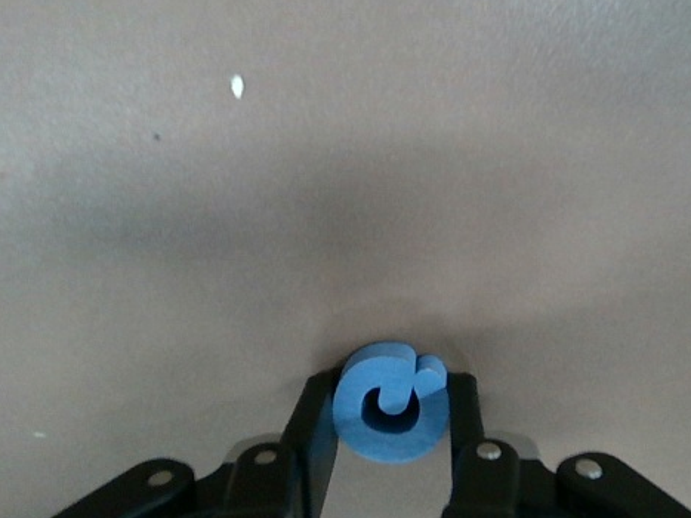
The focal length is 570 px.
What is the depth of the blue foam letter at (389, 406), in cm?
14.7
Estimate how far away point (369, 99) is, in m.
0.147
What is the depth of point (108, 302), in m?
0.160
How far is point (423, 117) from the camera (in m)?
0.147
